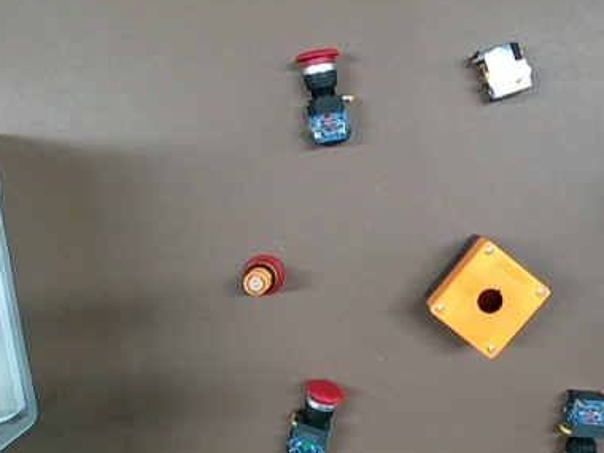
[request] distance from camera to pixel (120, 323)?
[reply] 24 in.
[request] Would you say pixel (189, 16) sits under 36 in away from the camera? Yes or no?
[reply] Yes.
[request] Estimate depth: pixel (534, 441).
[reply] 23 in.
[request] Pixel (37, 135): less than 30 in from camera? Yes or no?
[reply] Yes.
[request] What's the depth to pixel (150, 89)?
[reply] 23 in.
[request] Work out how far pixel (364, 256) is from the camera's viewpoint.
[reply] 23 in.
